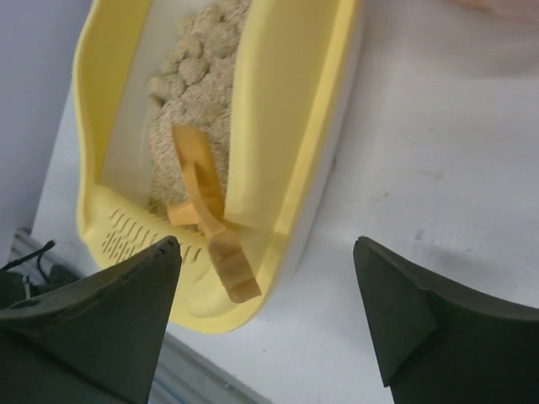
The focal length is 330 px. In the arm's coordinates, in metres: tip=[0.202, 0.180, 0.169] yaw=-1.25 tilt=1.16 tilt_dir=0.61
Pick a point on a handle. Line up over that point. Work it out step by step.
Handle: at (236, 269)
Going straight down, the gripper lands at: (370, 253)
Gap right in the image ≈ -0.026 m
Gap up in the image ≈ -0.012 m
Image right, in the arm's axes = (cos(yaw), sin(yaw)) = (cos(-1.25), sin(-1.25)) = (0.315, -0.949)
Image up, in the arm's axes = (-sin(yaw), cos(yaw)) = (0.949, 0.315)
Move = gap right * image right + gap up * image up = -0.026 * (0.315, -0.949) + (-0.012) * (0.949, 0.315) = (-0.020, 0.021) m
Goal = tip + move = (0.202, 0.180) + (-0.020, 0.021) = (0.182, 0.201) m
Length of the move = sqrt((-0.020)^2 + 0.021^2) = 0.029 m
Lined up before moving (within 0.02 m)? 0.029 >= 0.02, so no
